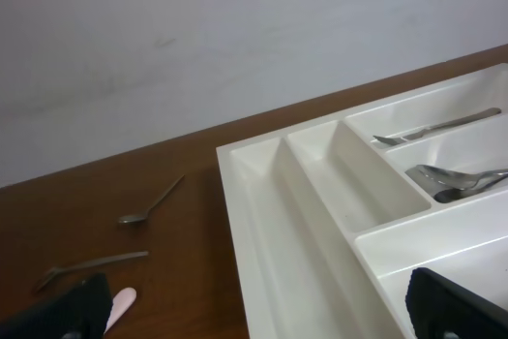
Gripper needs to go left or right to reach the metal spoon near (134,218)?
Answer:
left
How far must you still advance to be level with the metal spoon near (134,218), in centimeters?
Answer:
27.7 cm
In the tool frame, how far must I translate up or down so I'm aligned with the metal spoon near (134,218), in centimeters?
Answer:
down 16.3 cm
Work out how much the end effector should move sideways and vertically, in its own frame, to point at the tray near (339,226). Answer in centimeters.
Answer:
right 6.5 cm and down 8.2 cm
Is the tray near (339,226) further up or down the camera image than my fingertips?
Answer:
up
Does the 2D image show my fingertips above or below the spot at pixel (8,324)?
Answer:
above
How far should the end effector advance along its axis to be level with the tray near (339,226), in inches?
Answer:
5.8 in
